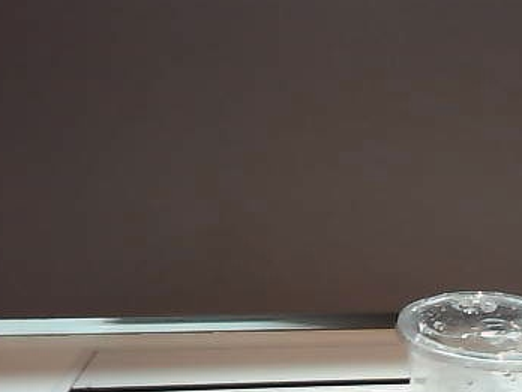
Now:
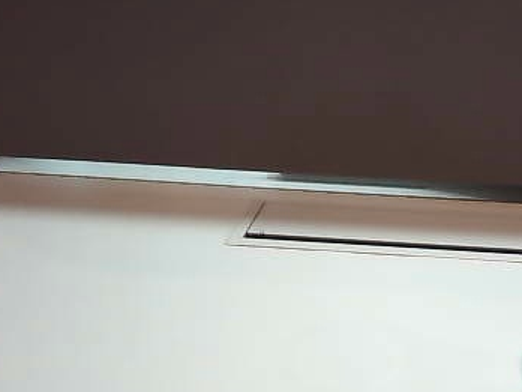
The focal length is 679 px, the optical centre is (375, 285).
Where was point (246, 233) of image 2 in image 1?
[71, 389]
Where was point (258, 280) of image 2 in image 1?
out of view
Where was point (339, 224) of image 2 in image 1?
[175, 369]
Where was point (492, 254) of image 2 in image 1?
[331, 388]
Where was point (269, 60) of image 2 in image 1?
[93, 209]
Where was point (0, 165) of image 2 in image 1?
out of view
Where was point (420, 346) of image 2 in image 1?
out of view
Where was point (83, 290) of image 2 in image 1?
out of view
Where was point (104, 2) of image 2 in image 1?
out of view
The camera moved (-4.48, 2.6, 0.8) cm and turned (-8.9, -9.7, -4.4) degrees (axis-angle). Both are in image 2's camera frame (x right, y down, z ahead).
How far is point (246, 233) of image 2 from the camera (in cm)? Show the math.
Same point in image 1: (71, 389)
Lens distortion: small
Corrected for the turn = (71, 389) rotated by (8.9, 9.7, 4.4) degrees = (200, 262)
Disparity in x = 200 - 246 = -46 px
Pixels from centre = 200 - 375 = -175 px
Depth = (focal length * move right - pixels from centre * move ahead) / disparity = (679 * (-4.48) - (-175) * 0.8) / (-46) = (-3041.92 - (-140)) / (-46) = -2901.92 / (-46) = 63.1 cm
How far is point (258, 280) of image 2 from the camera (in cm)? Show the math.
Same point in image 1: out of view, so can't triangulate
Depth ≈ 55.4 cm
